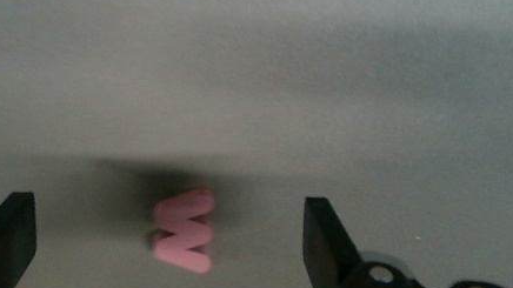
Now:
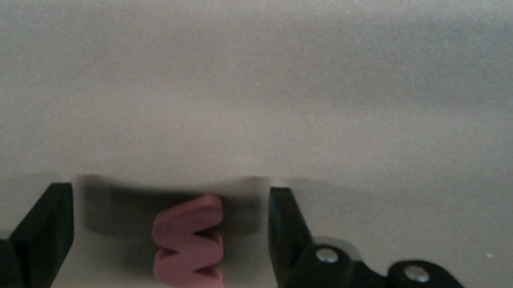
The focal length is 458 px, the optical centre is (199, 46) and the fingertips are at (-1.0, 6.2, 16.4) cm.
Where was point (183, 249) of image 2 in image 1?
[178, 231]
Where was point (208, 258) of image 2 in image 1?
[200, 239]
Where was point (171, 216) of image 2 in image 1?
[169, 205]
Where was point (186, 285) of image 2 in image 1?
[178, 260]
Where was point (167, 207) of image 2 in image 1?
[165, 197]
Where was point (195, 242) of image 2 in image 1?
[189, 226]
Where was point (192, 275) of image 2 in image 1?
[184, 252]
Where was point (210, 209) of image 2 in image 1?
[204, 200]
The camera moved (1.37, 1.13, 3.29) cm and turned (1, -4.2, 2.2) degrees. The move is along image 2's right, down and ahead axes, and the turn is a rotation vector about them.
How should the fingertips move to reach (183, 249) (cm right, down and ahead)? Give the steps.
Match in image 1: (178, 231)
Lens distortion: small
With the camera's turn undone = (178, 231) rotated by (-1, 4.2, -2.2) degrees = (219, 240)
Disparity in x = 219 − 183 = 36 px
Pixels from centre = 219 − 199 = 20 px
Depth = (focal length × move right − pixels from centre × move ahead) ÷ disparity = (458 × 1.37 − 20 × 3.29) ÷ 36 = (627.46 − 65.8) ÷ 36 = 561.66 ÷ 36 = 15.6 cm
Right of the camera = (x − centre x) × depth ÷ focal length = (183 − 199) × 15.6 ÷ 458 = -0.5 cm
Down from the camera = (y − centre y) × depth ÷ focal length = (249 − 46) × 15.6 ÷ 458 = 6.9 cm
Offset = (right, down, depth) − fingertips = (-0.5, 6.9, 15.6) − (-1.0, 6.2, 16.4) = (0.5, 0.7, -0.8) cm
Is that point where the fingertips would close? yes
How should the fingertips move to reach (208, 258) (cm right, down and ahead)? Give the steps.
Match in image 1: (200, 239)
Lens distortion: small
With the camera's turn undone = (200, 239) rotated by (-1, 4.2, -2.2) degrees = (241, 248)
Disparity in x = 241 − 208 = 33 px
Pixels from centre = 241 − 199 = 42 px
Depth = (focal length × move right − pixels from centre × move ahead) ÷ disparity = (458 × 1.37 − 42 × 3.29) ÷ 33 = (627.46 − 138.18) ÷ 33 = 489.28 ÷ 33 = 14.8 cm
Right of the camera = (x − centre x) × depth ÷ focal length = (208 − 199) × 14.8 ÷ 458 = 0.3 cm
Down from the camera = (y − centre y) × depth ÷ focal length = (258 − 46) × 14.8 ÷ 458 = 6.9 cm
Offset = (right, down, depth) − fingertips = (0.3, 6.9, 14.8) − (-1.0, 6.2, 16.4) = (1.3, 0.7, -1.6) cm
Is that point where the fingertips would close? yes
